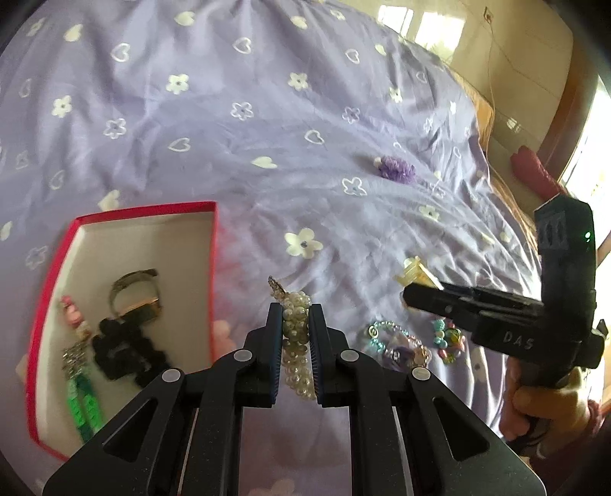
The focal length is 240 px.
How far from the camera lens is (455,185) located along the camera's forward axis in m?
0.550

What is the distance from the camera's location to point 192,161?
0.310 metres

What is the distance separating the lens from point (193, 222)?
256 millimetres

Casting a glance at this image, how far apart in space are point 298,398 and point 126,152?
419mm

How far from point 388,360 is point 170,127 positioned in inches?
18.29

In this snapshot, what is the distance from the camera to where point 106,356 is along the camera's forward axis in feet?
0.451

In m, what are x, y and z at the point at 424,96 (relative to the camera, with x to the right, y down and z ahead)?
(0.353, -0.419, 0.466)

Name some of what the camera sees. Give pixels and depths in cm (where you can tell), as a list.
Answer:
- red box [145, 209]: 23.8 cm
- green chain [86, 408]
- pearl bracelet [296, 343]
- watch [136, 296]: 19.5 cm
- black scrunchie [122, 351]: 14.4 cm

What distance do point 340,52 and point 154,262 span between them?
21.02 inches

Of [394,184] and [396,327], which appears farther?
[394,184]

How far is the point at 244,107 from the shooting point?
1.265 feet

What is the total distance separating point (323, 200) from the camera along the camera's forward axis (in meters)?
0.313

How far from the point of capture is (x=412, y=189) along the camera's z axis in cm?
39.5

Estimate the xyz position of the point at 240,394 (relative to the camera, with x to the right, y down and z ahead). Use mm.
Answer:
(-17, 46, 64)

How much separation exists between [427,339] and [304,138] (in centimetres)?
38.5

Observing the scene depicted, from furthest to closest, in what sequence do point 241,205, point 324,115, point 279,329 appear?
point 324,115 → point 241,205 → point 279,329

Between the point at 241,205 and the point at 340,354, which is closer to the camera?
the point at 340,354

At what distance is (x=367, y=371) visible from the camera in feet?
0.224
